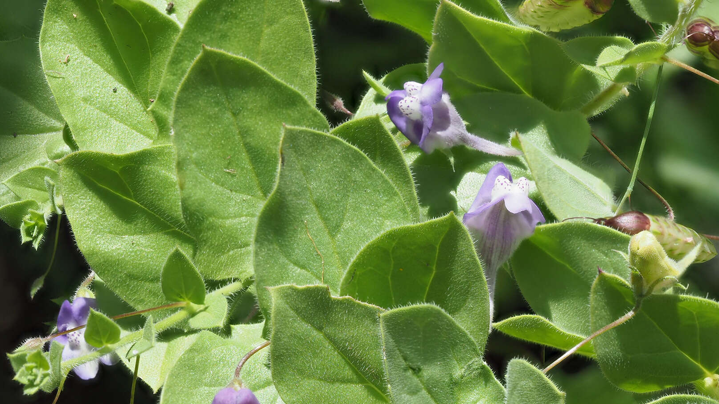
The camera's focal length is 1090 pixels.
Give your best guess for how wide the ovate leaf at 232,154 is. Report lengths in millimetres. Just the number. 11
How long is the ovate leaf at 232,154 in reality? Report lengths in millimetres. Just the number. 17
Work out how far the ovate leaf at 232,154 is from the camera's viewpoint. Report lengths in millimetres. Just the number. 87
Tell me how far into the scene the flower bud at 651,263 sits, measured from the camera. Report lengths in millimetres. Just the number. 82
